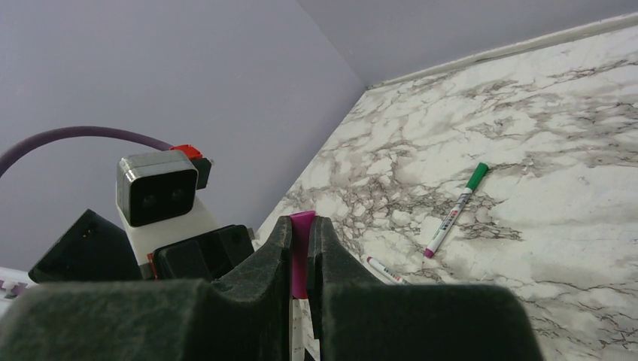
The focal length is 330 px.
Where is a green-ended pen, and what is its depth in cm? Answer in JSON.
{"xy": [481, 169], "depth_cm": 40.4}
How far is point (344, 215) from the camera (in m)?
0.56
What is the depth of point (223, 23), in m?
0.72
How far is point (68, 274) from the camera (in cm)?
22.5
